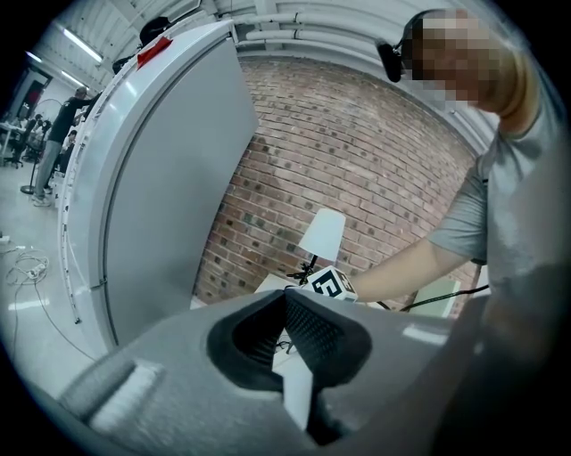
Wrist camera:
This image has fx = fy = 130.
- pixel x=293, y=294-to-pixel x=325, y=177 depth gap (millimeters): 589
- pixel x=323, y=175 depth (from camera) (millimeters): 690
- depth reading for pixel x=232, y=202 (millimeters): 732
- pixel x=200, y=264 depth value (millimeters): 743
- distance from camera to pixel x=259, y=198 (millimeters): 719
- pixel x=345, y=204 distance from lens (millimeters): 674
